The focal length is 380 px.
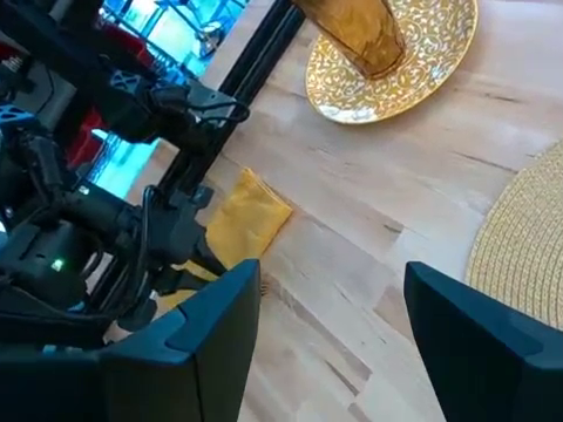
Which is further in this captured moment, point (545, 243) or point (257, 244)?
point (257, 244)

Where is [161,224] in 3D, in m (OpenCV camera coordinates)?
(-0.119, 0.013, 0.382)

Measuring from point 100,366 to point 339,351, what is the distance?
1.190ft

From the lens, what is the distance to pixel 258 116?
58.1cm

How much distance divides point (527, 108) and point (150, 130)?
45.1 centimetres

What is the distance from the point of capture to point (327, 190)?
0.448 meters

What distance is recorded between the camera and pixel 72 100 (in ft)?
2.576

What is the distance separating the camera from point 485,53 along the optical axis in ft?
1.259

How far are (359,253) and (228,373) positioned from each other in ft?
1.090

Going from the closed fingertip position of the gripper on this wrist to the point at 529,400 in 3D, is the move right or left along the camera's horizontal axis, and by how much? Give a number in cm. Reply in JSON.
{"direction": "right", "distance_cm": 2.2}

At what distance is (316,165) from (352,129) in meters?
0.062

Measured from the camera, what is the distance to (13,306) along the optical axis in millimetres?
529

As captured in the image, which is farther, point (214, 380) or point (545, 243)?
point (545, 243)

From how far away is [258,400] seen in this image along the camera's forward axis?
404mm

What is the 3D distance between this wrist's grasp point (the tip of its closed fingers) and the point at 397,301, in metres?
0.267

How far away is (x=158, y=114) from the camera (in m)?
0.528

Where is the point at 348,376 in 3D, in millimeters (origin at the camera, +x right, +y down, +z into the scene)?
(63, 156, 353)

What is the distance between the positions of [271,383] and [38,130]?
13.42 inches

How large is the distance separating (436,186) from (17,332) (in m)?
0.573

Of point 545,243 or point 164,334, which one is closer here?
point 164,334

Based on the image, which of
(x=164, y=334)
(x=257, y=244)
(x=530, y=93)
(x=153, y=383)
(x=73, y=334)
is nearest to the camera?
(x=153, y=383)

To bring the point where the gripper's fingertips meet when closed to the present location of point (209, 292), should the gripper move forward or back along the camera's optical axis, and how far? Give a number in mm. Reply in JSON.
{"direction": "back", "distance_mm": 27}

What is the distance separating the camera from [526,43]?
0.360m

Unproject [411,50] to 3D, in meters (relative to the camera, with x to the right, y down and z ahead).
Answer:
(0.152, -0.187, 0.437)

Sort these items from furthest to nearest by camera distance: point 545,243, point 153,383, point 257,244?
point 257,244 > point 545,243 > point 153,383

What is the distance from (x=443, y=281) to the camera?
87mm

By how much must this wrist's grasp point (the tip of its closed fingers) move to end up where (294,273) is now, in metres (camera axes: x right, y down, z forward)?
(0.000, 0.053, 0.325)
